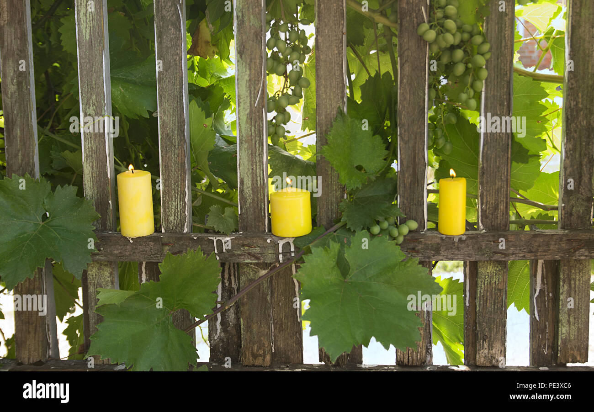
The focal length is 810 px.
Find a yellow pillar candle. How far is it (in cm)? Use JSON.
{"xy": [135, 203], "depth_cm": 126.2}
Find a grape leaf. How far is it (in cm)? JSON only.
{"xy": [362, 294], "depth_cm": 114.3}
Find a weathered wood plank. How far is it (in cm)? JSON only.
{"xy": [543, 311], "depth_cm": 132.6}
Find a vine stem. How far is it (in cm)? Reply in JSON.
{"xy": [261, 279], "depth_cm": 123.2}
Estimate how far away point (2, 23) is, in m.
1.290
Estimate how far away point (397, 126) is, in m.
1.269
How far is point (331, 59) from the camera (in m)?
1.255
